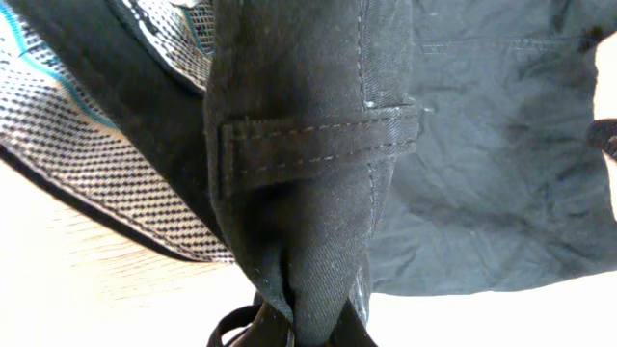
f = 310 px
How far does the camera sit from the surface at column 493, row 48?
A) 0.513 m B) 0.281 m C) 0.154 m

B)

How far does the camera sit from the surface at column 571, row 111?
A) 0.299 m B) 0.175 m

A)

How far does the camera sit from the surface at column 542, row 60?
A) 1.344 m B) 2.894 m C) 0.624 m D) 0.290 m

D)

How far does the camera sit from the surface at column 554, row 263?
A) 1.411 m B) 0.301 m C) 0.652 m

B)

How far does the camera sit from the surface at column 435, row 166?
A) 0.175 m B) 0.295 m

B)

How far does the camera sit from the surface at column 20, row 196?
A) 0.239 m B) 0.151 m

A)

